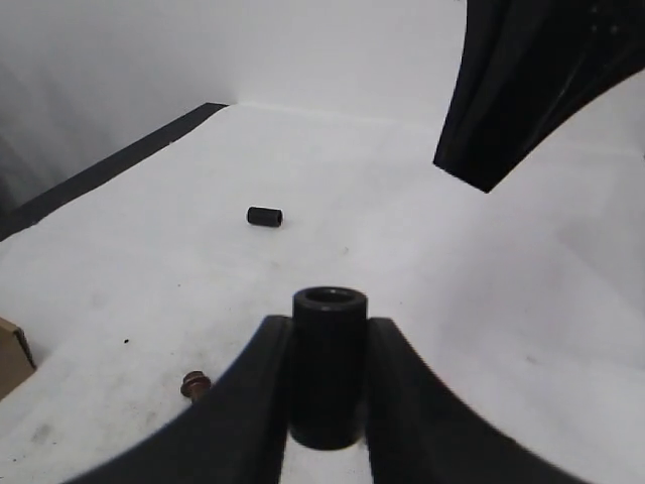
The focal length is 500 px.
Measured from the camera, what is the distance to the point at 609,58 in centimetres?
15.7

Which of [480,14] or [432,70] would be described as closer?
[480,14]

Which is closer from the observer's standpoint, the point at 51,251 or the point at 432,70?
the point at 51,251

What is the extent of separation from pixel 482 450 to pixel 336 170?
54.4 centimetres

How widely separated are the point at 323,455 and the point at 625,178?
1.474 feet

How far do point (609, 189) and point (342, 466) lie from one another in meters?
0.41

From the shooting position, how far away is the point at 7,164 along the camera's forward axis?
1.20 meters

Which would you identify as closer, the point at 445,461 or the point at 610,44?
the point at 445,461

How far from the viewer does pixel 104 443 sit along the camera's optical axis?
316 mm

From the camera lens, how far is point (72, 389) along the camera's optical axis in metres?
0.35

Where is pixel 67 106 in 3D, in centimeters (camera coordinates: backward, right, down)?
(-97.9, -49.9, -22.2)

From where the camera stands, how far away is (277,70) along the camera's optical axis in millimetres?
739

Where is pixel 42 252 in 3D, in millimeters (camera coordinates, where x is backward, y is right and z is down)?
(-500, -279, 32)

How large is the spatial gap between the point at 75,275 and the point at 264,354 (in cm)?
42.9

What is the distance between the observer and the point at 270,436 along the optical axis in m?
0.08

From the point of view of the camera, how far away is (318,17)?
66.6 centimetres

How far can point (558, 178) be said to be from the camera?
1.816ft

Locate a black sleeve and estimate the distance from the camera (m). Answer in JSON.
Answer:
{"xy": [329, 363], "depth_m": 0.106}
